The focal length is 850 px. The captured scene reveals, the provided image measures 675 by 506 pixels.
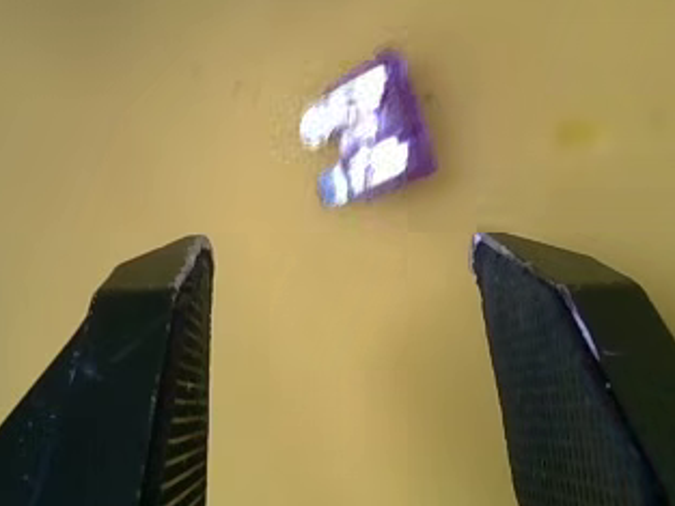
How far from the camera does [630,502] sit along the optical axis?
2.54 inches

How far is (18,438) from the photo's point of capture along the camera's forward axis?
6.5cm

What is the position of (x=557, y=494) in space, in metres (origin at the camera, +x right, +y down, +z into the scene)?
(0.019, 0.021, 0.078)

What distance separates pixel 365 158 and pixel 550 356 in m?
0.049

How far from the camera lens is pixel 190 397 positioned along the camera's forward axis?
0.078 meters

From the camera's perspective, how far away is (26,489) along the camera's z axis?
0.061 meters

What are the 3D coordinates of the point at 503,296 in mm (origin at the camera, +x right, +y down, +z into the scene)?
(18, 4, 92)

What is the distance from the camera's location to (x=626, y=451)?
65 millimetres

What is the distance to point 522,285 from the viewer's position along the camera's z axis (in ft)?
0.281

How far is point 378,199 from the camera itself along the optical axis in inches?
4.75

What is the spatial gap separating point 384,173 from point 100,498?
67 mm

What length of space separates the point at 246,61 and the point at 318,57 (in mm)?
14

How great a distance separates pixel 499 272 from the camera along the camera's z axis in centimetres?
9.4

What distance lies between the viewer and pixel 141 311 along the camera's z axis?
0.075 metres

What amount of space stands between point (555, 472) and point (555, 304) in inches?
0.60

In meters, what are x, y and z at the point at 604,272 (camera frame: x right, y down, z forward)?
(0.025, 0.002, 0.083)
